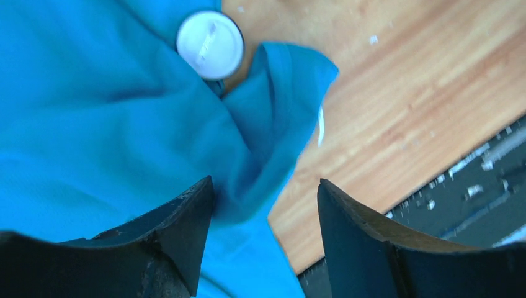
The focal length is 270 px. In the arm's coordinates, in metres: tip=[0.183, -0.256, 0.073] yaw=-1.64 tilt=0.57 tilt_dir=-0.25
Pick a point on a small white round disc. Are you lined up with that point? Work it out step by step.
Small white round disc: at (209, 43)
Going straight down, the gripper lands at: (261, 170)
Error right in the picture ≈ -0.032 m
Error up in the picture ≈ 0.074 m
Picture right, in the arm's axes = (cos(yaw), sin(yaw)) = (cos(-1.64), sin(-1.64)) = (-0.069, -0.998)
Picture up, in the arm's axes = (-sin(yaw), cos(yaw)) = (0.998, -0.069)
Move = error right × picture right + error up × picture up = -0.032 × (-0.069, -0.998) + 0.074 × (0.998, -0.069) = (0.076, 0.027) m
Goal = tip + move = (0.183, -0.256) + (0.076, 0.027) = (0.259, -0.229) m
Length of the move = √(0.076² + 0.027²) = 0.081 m
Lined up (within 0.02 m)? 0.081 ≥ 0.02, so no
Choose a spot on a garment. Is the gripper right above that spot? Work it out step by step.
Garment: at (119, 128)
Going straight down, the gripper lands at: (261, 170)
Error right in the picture ≈ -0.091 m
Error up in the picture ≈ 0.021 m
Picture right, in the arm's axes = (cos(yaw), sin(yaw)) = (cos(-1.64), sin(-1.64)) = (-0.069, -0.998)
Picture up, in the arm's axes = (-sin(yaw), cos(yaw)) = (0.998, -0.069)
Move = error right × picture right + error up × picture up = -0.091 × (-0.069, -0.998) + 0.021 × (0.998, -0.069) = (0.027, 0.089) m
Goal = tip + move = (0.183, -0.256) + (0.027, 0.089) = (0.210, -0.167) m
Length of the move = √(0.027² + 0.089²) = 0.093 m
Lined up (within 0.02 m)? 0.093 ≥ 0.02, so no
